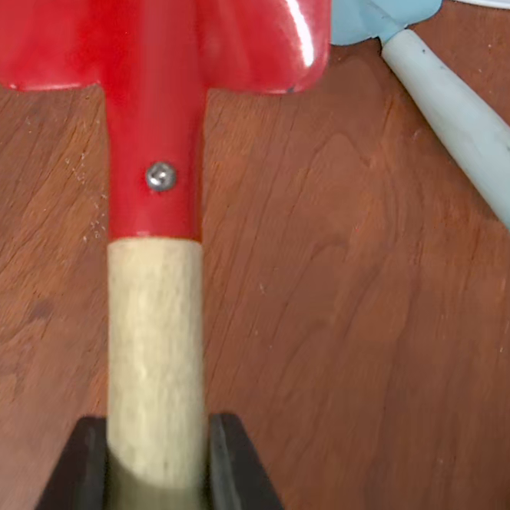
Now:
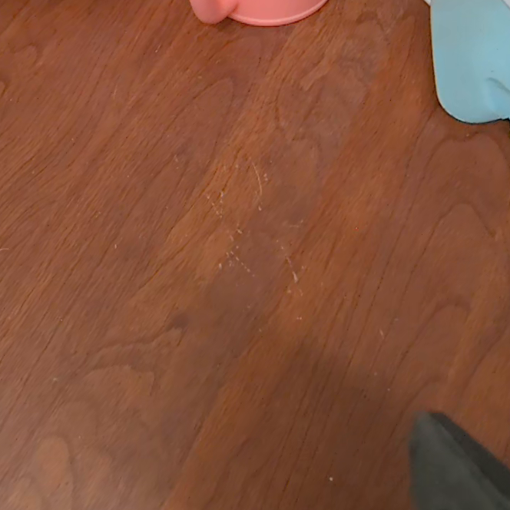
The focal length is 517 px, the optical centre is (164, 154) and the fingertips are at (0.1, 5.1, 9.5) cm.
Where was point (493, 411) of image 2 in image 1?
[375, 350]
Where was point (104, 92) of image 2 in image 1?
out of view
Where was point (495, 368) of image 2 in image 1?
[374, 305]
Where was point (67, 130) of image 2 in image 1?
out of view
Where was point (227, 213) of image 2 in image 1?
[90, 178]
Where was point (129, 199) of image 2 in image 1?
out of view
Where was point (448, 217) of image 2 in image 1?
[323, 151]
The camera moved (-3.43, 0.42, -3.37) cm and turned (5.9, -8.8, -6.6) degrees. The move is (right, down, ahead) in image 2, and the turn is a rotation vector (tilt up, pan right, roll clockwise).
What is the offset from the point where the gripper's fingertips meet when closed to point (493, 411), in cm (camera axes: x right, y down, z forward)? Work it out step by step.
Same point in image 1: (375, 350)
Lens distortion: small, but non-square pixels can throw off triangulation
Depth by eye: about 22.0 cm
Right of the camera: about 14.1 cm
Down from the camera: about 10.2 cm
From the fingertips = (right, down, depth) - fingertips = (14.1, 10.2, 22.0) - (0.1, 5.1, 9.5) = (14.0, 5.1, 12.5) cm
Is that point where the fingertips would close? no
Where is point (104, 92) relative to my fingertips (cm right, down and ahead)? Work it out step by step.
Same point in image 1: out of view, so can't triangulate
Depth by eye: about 33.1 cm
Right of the camera: about -3.8 cm
Down from the camera: about -3.7 cm
From the fingertips = (right, down, depth) - fingertips = (-3.8, -3.7, 33.1) - (0.1, 5.1, 9.5) = (-3.9, -8.8, 23.6) cm
Is that point where the fingertips would close? no
